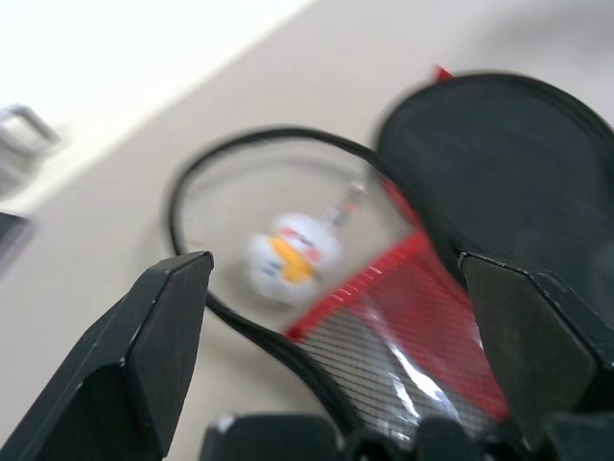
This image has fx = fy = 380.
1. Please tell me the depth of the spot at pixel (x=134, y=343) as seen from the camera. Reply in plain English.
I'd say 2.4 inches.
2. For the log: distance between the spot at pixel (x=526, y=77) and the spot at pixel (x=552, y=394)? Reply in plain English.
Approximately 12.5 inches.
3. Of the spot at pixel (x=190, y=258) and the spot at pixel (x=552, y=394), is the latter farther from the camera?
nope
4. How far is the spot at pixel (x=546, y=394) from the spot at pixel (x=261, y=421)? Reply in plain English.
Just about 2.1 inches.
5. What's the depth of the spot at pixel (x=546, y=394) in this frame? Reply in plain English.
Roughly 2.8 inches from the viewpoint.
